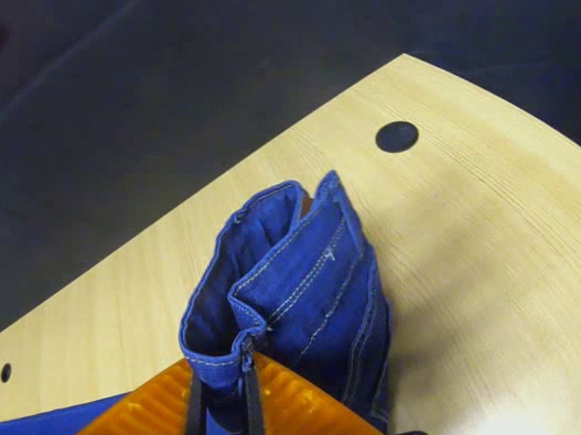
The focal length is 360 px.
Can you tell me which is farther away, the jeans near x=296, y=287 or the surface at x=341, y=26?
The surface at x=341, y=26
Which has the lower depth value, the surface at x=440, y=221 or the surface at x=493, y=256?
The surface at x=493, y=256
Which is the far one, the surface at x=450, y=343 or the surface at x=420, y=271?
The surface at x=420, y=271
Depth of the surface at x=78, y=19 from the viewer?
About 24.8 cm
